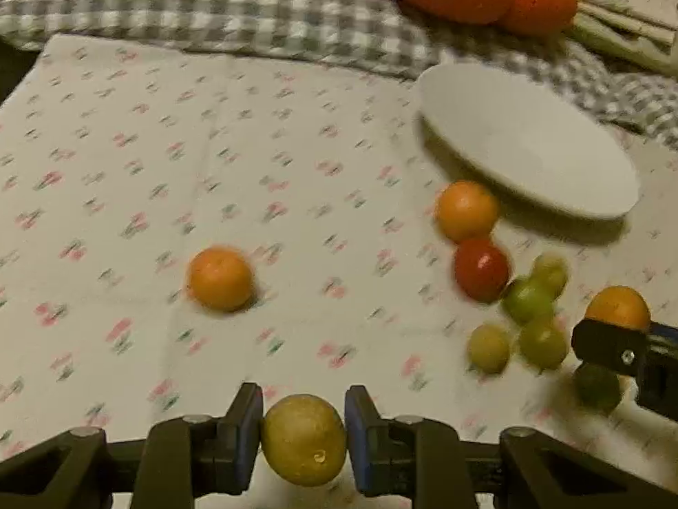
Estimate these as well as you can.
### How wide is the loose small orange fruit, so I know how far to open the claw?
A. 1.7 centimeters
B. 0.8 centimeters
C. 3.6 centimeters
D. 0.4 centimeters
C

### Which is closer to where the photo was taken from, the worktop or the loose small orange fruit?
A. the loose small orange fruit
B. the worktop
A

